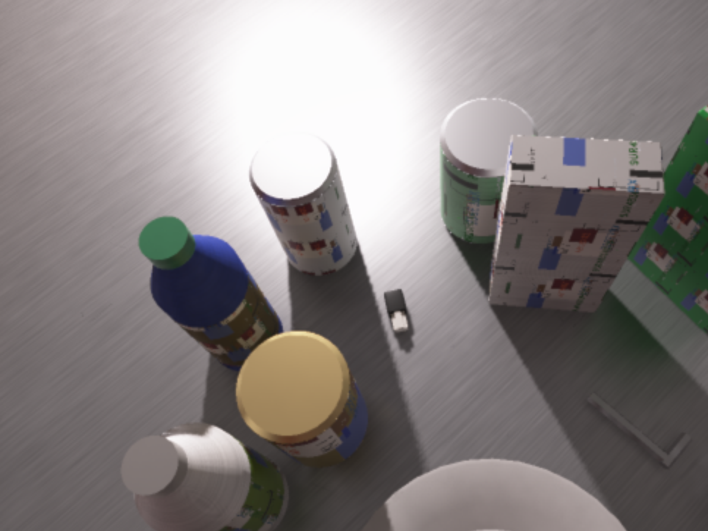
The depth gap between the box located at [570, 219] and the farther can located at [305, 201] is 6.4 cm.
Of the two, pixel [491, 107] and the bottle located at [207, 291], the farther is pixel [491, 107].
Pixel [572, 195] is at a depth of 35.4 cm.
